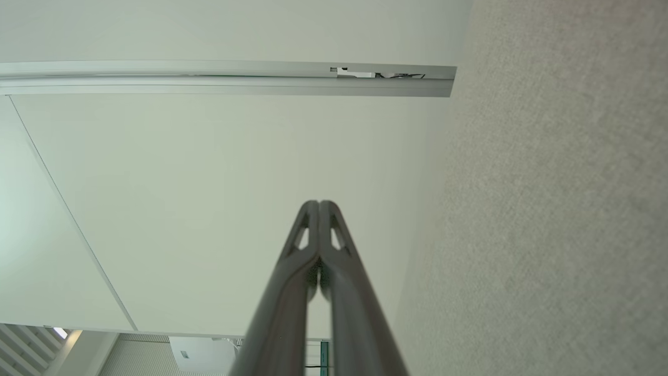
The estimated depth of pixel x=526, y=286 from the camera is 20.0 cm.
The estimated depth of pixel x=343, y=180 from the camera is 77.6 cm.
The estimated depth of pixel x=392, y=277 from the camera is 99.9 cm.
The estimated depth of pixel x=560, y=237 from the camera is 17.3 cm.
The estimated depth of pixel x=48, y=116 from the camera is 67.2 cm.
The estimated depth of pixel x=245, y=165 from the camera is 75.0 cm.
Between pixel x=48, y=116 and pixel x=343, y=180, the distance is 71.7 cm.
